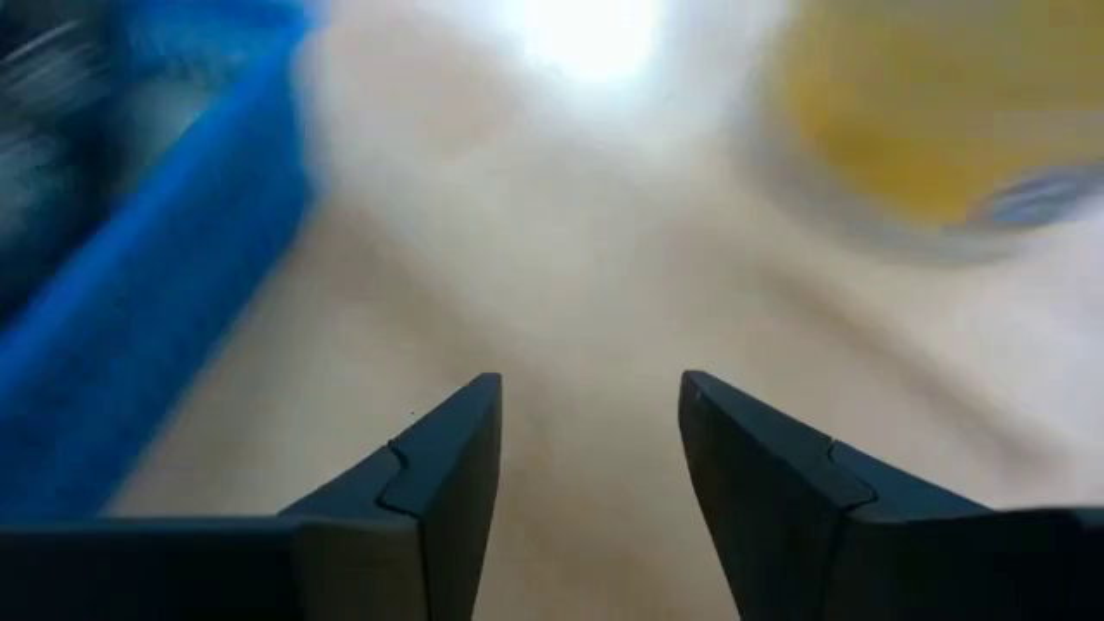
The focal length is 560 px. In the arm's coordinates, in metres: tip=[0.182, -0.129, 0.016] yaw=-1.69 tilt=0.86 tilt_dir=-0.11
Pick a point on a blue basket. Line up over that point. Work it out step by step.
Blue basket: at (109, 344)
Where the gripper would land: (593, 450)
Offset right in the image ≈ -0.093 m
Offset up in the image ≈ 0.008 m
Image right, in the arm's axes = (cos(yaw), sin(yaw)) = (cos(-1.69), sin(-1.69)) = (-0.119, -0.993)
Image up, in the arm's axes = (-sin(yaw), cos(yaw)) = (0.993, -0.119)
Move = offset right × image right + offset up × image up = -0.093 × (-0.119, -0.993) + 0.008 × (0.993, -0.119) = (0.019, 0.091) m
New position = tip + move = (0.182, -0.129) + (0.019, 0.091) = (0.201, -0.038) m
Distance to move = √(0.019² + 0.091²) = 0.093 m
Lined up to begin with (within 0.02 m)? 0.093 ≥ 0.02, so no
